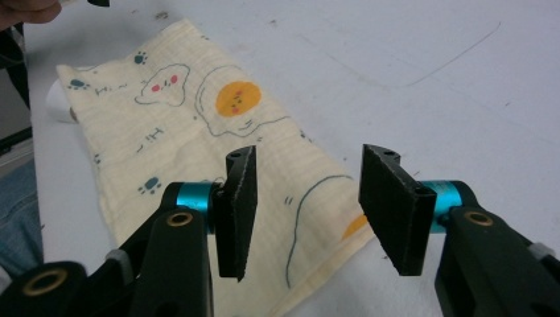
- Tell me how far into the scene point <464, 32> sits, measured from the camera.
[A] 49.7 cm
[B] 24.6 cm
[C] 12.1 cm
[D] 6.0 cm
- B
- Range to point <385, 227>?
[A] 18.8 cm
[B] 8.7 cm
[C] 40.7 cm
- B
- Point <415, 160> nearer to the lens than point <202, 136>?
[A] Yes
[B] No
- A
